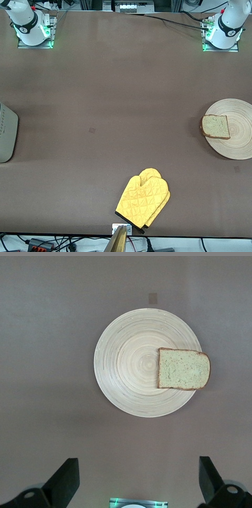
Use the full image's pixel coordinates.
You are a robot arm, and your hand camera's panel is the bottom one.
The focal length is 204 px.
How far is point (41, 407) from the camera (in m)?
0.626
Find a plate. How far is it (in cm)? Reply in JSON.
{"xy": [131, 371], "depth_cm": 59.8}
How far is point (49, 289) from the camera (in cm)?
56.9
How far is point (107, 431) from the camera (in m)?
0.640
